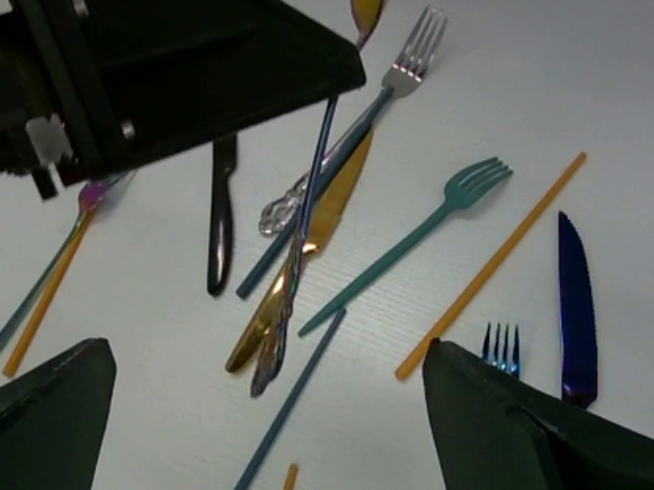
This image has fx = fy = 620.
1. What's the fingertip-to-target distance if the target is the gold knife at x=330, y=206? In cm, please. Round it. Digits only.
30
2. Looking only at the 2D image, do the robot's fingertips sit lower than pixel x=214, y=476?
no
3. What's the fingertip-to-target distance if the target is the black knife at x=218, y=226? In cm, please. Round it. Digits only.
31
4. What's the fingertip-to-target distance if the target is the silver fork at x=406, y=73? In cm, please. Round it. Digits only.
36
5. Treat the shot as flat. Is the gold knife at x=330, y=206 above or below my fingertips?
above
